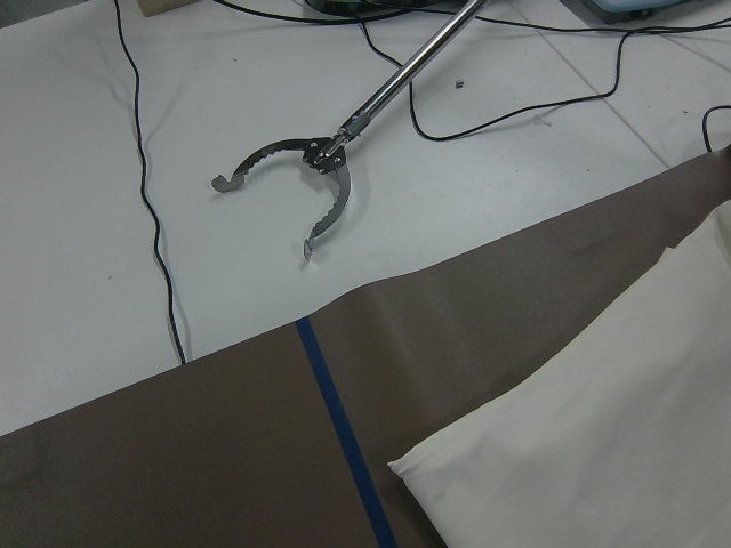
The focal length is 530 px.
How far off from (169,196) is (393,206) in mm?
248

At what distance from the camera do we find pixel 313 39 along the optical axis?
706 millimetres

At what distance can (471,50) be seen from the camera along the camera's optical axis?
66.8 centimetres

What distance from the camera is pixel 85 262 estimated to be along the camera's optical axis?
551 mm

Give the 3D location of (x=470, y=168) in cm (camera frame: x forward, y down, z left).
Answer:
(57.2, -11.7, -11.2)

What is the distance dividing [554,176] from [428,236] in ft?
0.499

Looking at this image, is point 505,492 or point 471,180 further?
point 471,180

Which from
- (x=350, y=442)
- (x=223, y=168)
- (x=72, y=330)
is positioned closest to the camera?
(x=350, y=442)

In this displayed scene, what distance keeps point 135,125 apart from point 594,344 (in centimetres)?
57.5

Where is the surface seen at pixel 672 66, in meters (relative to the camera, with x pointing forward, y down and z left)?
(0.626, -0.249, -0.363)

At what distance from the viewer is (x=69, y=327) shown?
0.513 m

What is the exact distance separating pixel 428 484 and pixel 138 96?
1.977ft

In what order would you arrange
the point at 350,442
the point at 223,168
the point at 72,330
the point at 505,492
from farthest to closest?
the point at 223,168 > the point at 72,330 > the point at 350,442 > the point at 505,492

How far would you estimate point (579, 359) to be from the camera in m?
0.349

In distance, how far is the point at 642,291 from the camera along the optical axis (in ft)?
1.199

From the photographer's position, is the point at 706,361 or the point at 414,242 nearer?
the point at 706,361

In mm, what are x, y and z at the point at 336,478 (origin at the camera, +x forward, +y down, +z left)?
(324, 123, 18)

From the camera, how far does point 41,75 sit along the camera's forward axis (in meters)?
0.713

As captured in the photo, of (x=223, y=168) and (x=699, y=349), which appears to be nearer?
(x=699, y=349)

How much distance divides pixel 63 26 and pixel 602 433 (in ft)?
2.835

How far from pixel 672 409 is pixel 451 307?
0.150 meters

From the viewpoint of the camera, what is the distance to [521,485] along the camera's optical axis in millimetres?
313

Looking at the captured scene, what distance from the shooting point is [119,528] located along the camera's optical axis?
12.59 inches
